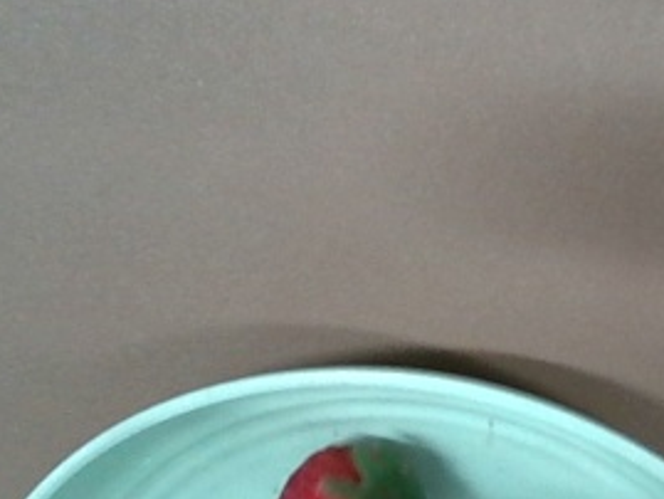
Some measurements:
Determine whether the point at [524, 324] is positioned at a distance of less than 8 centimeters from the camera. no
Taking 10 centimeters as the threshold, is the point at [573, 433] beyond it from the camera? yes
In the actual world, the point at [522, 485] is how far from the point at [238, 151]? roughly 8.9 centimeters
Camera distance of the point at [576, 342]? roughly 18.8 centimeters
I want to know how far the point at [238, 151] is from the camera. roughly 19.8 centimeters
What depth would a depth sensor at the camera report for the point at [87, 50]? roughly 20.1 centimeters
